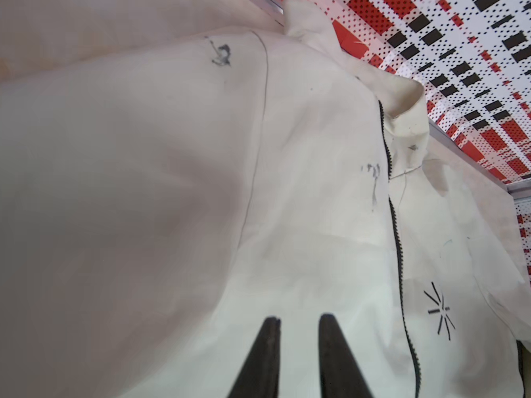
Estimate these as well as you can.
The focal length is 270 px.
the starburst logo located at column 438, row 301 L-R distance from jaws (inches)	right by 5.8
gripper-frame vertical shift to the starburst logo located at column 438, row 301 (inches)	down by 5.8
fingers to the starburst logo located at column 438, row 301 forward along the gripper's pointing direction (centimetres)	13.5
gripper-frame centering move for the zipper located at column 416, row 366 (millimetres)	right by 103, down by 153
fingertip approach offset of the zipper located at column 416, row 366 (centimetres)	7.5
